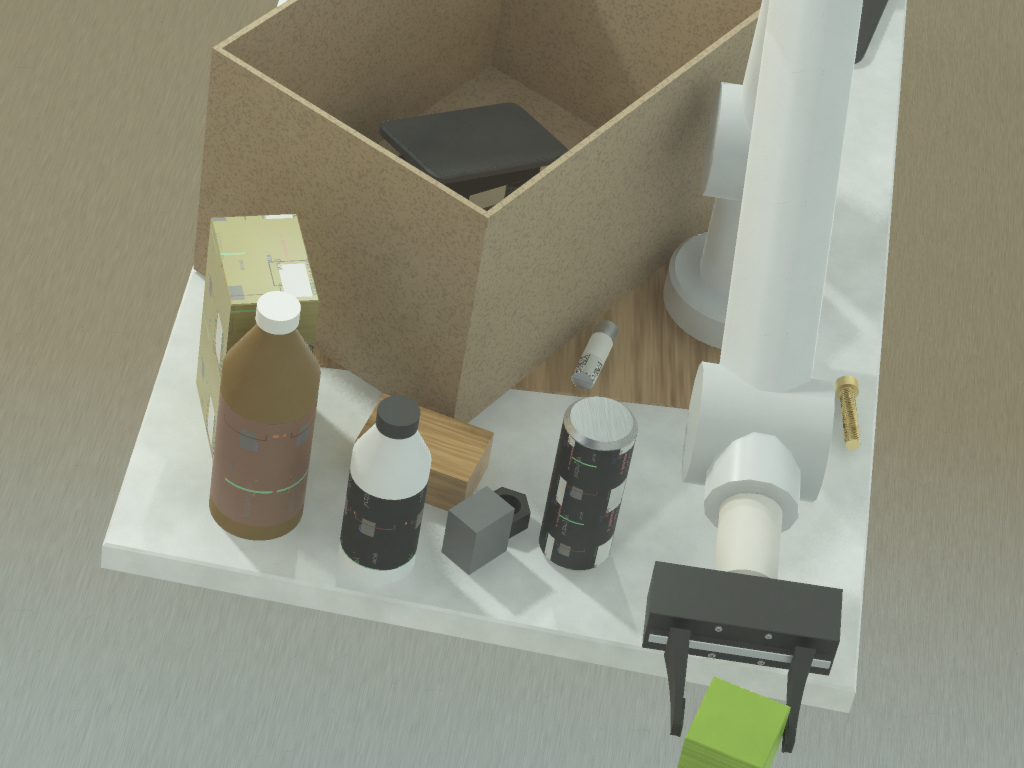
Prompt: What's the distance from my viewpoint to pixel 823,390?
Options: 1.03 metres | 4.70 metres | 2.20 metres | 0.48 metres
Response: 2.20 metres

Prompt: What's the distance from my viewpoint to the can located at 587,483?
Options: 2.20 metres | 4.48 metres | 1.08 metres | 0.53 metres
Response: 2.20 metres

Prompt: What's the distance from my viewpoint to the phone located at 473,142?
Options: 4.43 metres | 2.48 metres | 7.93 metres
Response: 2.48 metres

